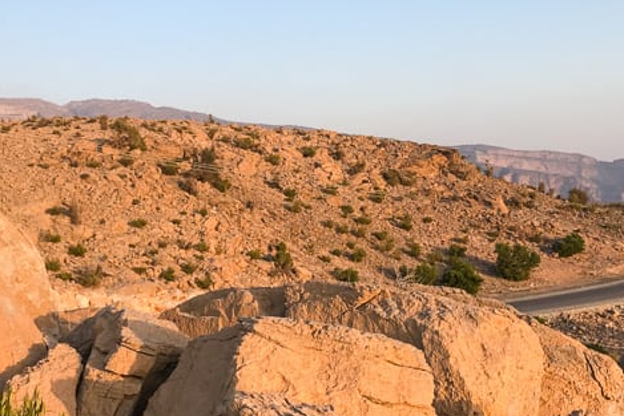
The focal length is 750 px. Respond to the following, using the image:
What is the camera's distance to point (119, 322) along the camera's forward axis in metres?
8.18

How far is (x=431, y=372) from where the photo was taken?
300 inches

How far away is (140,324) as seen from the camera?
8.16m

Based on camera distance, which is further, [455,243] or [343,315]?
[455,243]

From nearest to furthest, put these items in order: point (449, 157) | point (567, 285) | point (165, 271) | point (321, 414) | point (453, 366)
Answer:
1. point (321, 414)
2. point (453, 366)
3. point (165, 271)
4. point (567, 285)
5. point (449, 157)

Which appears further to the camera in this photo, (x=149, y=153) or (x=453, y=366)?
(x=149, y=153)

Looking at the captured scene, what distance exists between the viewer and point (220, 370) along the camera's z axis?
695 cm

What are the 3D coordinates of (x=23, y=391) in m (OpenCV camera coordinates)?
(-2.72, 1.73, 6.95)

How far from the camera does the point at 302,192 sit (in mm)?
41674

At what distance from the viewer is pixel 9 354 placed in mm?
7680

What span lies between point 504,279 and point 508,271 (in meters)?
0.45

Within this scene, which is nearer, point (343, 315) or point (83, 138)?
point (343, 315)

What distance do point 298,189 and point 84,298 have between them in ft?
69.0

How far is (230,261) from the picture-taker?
2985 cm

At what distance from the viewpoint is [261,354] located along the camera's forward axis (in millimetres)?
6861

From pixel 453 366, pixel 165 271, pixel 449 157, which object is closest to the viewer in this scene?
pixel 453 366

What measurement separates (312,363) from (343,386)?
0.37 metres

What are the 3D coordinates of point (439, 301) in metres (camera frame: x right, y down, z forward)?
(1.49, 1.09, 8.82)

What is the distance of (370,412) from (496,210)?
40.2 metres

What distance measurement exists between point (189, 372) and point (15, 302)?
238cm

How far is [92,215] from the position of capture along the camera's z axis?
30758 mm

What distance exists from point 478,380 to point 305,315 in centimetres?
227

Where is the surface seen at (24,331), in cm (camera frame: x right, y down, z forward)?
(-312, 134, 800)
